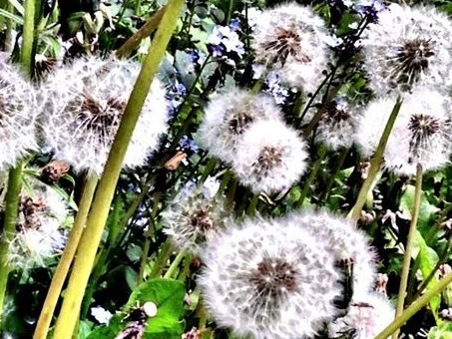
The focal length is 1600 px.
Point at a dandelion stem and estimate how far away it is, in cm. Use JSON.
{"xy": [409, 249], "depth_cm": 65.8}
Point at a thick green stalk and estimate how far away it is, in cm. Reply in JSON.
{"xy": [116, 163], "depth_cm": 45.9}
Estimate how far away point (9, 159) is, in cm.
50.2
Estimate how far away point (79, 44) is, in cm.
53.6
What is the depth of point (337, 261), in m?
0.544
